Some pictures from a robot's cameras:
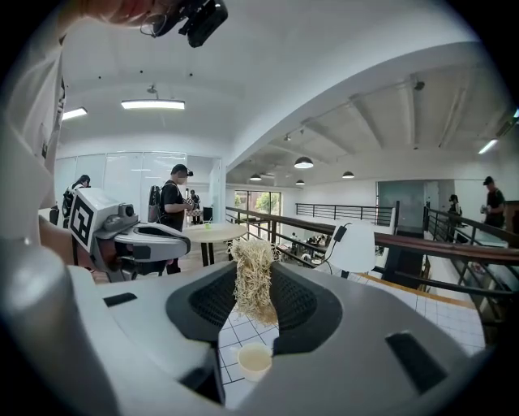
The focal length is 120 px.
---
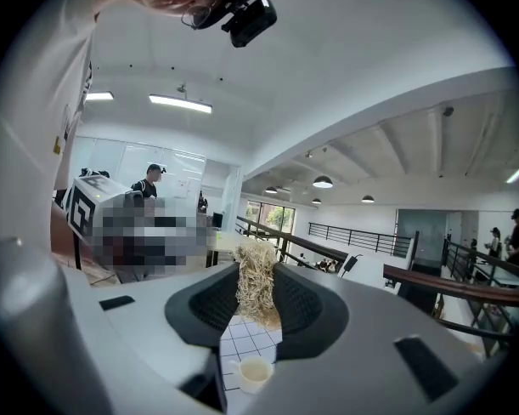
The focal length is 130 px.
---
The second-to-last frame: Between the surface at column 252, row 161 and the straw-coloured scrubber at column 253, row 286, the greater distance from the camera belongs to the surface at column 252, row 161.
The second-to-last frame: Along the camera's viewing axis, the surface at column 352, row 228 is 0.38m out.
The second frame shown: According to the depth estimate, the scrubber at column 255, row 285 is 0.10m from the camera.
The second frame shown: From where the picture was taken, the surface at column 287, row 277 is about 0.08m away.
